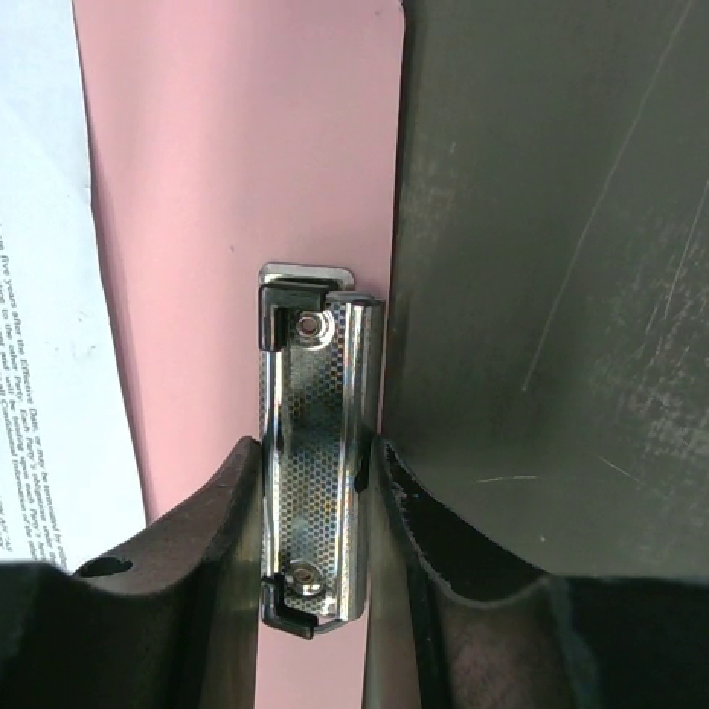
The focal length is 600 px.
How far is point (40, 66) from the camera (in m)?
0.154
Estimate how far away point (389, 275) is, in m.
0.138
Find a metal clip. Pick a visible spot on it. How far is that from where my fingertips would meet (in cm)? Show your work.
Where the fingertips would meet: pixel (320, 452), depth ≈ 14.9 cm
Metal clip: pixel (320, 327), depth ≈ 13.9 cm
Forward = object depth - fingertip depth = 13.9 - 14.9 = -1.0 cm
Right of the fingertips ≈ 0.0 cm
Down from the fingertips ≈ -3.0 cm
Straight-line distance = √(forward² + right² + down²) = √((-1.0)² + 0.0² + (-3.0)²) = 3.2 cm
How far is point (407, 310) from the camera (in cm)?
13.8
